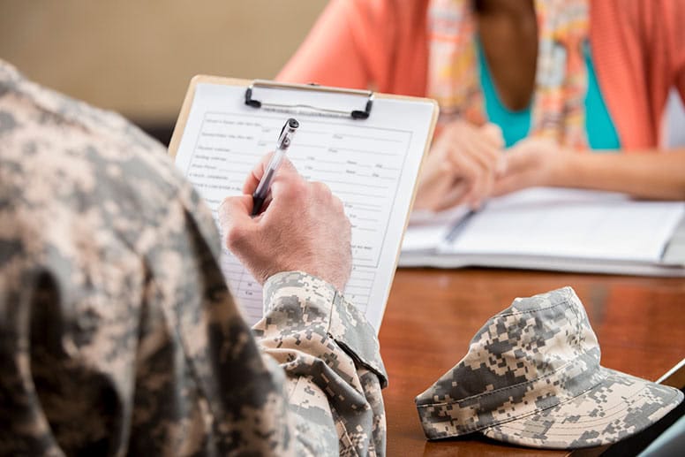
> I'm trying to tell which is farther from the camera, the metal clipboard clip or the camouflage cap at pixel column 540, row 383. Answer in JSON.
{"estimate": "metal clipboard clip"}
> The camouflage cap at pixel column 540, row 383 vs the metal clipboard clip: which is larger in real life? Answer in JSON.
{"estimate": "camouflage cap"}
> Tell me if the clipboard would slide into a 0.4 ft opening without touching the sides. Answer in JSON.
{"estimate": false}
